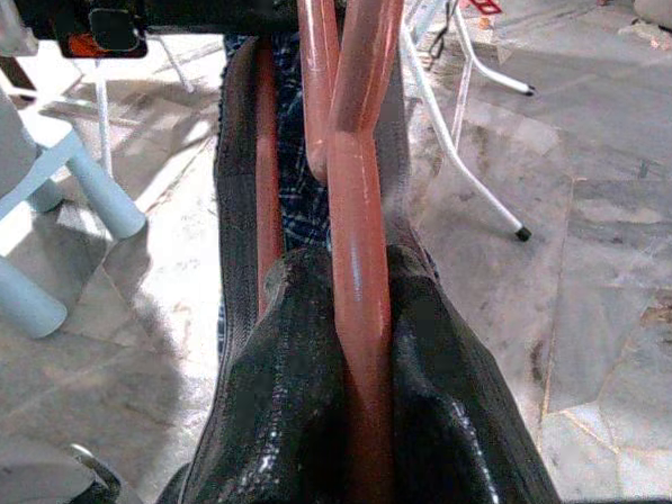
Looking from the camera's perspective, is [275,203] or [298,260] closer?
[298,260]

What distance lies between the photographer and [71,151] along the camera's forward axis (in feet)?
2.863

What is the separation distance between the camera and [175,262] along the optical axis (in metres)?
1.011

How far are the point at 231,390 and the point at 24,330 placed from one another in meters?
1.031

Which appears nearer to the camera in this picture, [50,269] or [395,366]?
[395,366]

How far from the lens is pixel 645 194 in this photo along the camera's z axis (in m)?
1.069

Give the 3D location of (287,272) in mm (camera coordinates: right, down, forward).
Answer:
(-8, 3, 75)

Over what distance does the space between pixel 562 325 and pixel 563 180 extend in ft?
1.337

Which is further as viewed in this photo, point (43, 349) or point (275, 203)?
point (43, 349)

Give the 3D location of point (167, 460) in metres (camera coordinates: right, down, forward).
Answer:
(-0.285, 0.352, 0.781)

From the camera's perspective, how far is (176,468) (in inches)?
30.44

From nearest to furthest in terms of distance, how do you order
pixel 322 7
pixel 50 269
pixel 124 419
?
pixel 322 7 → pixel 124 419 → pixel 50 269

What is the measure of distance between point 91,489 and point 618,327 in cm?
89.1

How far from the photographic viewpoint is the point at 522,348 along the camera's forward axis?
2.811 feet

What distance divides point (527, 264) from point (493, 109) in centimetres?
54.0

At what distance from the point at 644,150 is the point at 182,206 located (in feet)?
3.865

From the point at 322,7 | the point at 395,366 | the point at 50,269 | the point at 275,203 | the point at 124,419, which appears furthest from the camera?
the point at 50,269

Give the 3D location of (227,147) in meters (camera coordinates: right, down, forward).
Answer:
(-0.035, -0.033, 0.147)

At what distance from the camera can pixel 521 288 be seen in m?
0.932

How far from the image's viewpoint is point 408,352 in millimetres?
61

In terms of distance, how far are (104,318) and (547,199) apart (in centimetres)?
101.4

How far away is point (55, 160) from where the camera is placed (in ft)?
2.790

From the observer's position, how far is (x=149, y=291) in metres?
0.970
